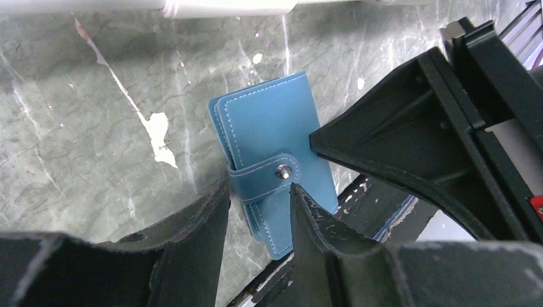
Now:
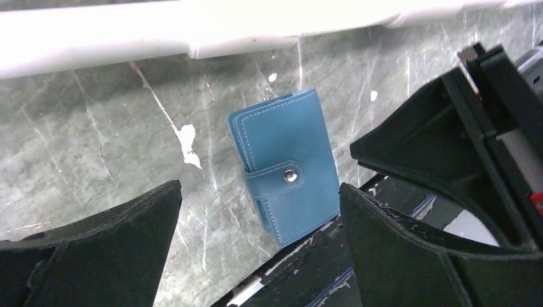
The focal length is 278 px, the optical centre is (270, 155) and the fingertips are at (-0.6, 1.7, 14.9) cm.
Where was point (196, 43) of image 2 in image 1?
out of view
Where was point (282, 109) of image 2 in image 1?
[274, 91]
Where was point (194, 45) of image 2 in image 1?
[170, 1]
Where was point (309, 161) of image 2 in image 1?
[303, 155]
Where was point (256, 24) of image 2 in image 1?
out of view
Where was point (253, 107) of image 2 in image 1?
[239, 90]
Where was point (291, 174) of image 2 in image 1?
[285, 169]
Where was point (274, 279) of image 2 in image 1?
[266, 295]
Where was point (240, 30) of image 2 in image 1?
out of view
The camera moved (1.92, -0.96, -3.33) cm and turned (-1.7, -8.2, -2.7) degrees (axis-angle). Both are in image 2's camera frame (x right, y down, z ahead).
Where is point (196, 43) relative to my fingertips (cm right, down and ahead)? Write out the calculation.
Match in image 1: out of view, so can't triangulate
Depth by eye ≈ 13.8 cm
Right of the camera = (x − centre x) × depth ÷ focal length = (196 − 270) × 13.8 ÷ 278 = -3.7 cm
Down from the camera = (y − centre y) × depth ÷ focal length = (43 − 155) × 13.8 ÷ 278 = -5.6 cm
From the fingertips = (right, down, depth) − fingertips = (-3.7, -5.6, 13.8) − (-0.6, 1.7, 14.9) = (-3.1, -7.3, -1.1) cm
Between the fingers? no
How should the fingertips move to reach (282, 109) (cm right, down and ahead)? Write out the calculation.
Match in image 1: (274, 91)
Lens distortion: small
Corrected for the turn = (274, 91) rotated by (1.7, 8.2, 2.7) degrees = (318, 83)
Parallax in x = 318 − 282 = 36 px
Pixels from centre = 318 − 270 = 48 px
Depth = (focal length × move right − pixels from centre × move ahead) ÷ parallax = (278 × 1.92 − 48 × (-3.33)) ÷ 36 = (533.76 − (-159.84)) ÷ 36 = 693.6 ÷ 36 = 19.3 cm
Right of the camera = (x − centre x) × depth ÷ focal length = (282 − 270) × 19.3 ÷ 278 = 0.8 cm
Down from the camera = (y − centre y) × depth ÷ focal length = (109 − 155) × 19.3 ÷ 278 = -3.2 cm
From the fingertips = (right, down, depth) − fingertips = (0.8, -3.2, 19.3) − (-0.6, 1.7, 14.9) = (1.4, -4.9, 4.4) cm
Between the fingers? no
